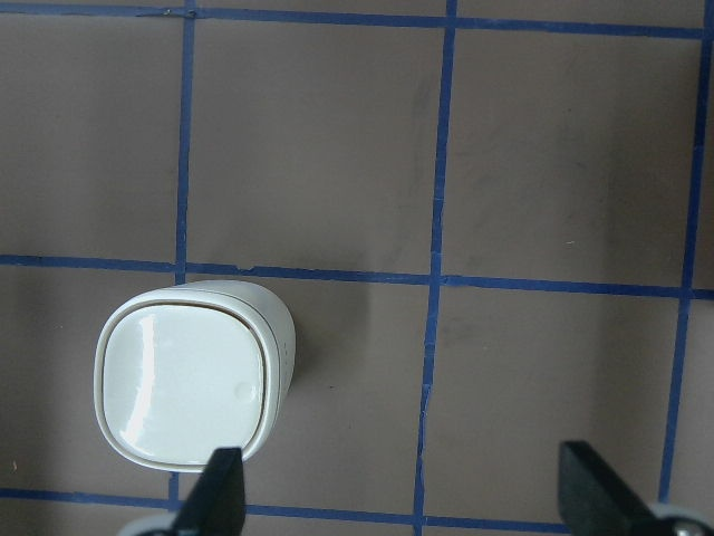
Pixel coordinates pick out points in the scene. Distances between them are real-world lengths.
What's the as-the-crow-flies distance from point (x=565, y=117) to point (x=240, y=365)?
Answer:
0.361 metres.
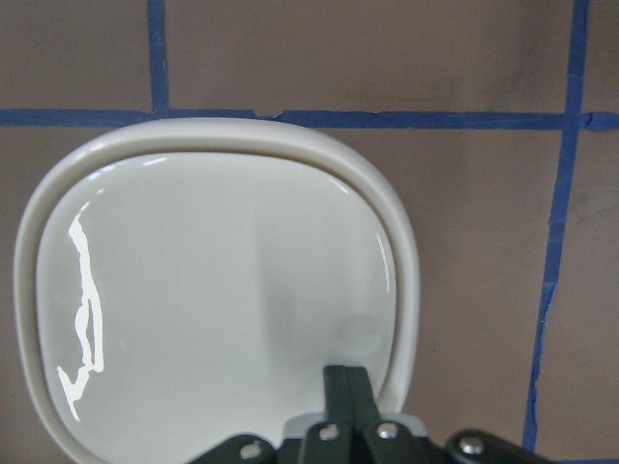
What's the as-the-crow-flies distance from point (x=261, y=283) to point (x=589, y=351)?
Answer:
0.262 metres.
